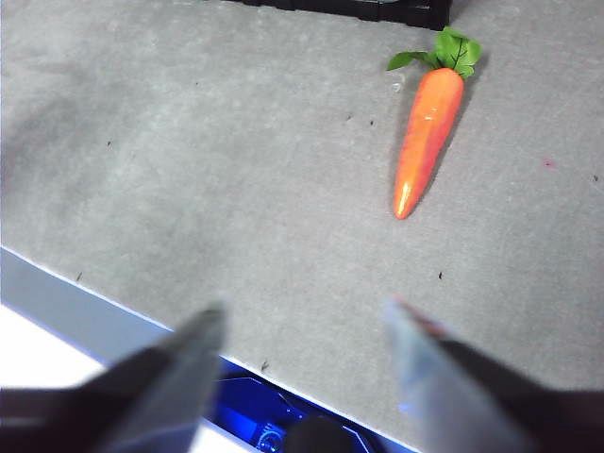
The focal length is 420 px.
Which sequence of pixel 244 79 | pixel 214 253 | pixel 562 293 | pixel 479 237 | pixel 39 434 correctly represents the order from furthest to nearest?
pixel 244 79, pixel 214 253, pixel 479 237, pixel 562 293, pixel 39 434

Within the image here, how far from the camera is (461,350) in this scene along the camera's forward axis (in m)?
0.098

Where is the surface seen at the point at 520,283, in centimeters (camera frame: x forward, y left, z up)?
(33.1, -16.3, -4.5)

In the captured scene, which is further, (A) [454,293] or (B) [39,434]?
(A) [454,293]

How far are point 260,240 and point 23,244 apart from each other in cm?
27.1

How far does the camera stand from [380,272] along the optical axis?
0.360 m

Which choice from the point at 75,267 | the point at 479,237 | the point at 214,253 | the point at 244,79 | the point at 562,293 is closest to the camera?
the point at 562,293

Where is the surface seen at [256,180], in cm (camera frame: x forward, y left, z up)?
(42.2, 5.3, 4.4)

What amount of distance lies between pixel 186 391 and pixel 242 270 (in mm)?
299

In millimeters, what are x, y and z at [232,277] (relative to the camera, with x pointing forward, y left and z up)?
(389, 70, -49)

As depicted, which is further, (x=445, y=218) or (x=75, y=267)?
(x=75, y=267)

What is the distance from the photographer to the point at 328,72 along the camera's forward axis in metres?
0.454

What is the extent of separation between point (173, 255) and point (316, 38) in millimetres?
284

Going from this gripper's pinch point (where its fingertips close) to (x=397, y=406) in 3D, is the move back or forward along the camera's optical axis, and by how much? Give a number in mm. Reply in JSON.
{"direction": "forward", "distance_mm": 185}

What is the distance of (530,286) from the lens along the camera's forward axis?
0.328 metres

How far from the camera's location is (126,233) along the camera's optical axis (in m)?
0.435

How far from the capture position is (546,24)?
1.359 feet

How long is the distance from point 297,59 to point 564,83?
0.264 m

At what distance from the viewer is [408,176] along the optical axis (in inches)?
14.33

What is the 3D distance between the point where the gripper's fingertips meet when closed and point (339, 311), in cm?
22.8

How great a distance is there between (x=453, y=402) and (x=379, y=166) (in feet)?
1.073

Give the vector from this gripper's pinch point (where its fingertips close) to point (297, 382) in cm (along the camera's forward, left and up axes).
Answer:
(20.7, 0.9, -10.0)

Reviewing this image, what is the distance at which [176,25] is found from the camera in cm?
54.0

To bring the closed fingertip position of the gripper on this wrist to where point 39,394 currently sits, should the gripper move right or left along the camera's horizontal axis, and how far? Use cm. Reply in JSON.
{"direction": "left", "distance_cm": 3.6}

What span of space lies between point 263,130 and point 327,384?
25.6cm

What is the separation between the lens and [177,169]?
45.1 cm

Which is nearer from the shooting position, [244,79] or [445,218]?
[445,218]
